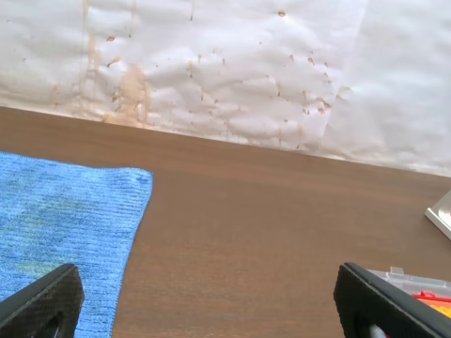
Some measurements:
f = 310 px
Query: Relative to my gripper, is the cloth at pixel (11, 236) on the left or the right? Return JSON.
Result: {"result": "left"}
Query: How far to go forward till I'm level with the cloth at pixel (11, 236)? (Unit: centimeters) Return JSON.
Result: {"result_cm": 16.8}
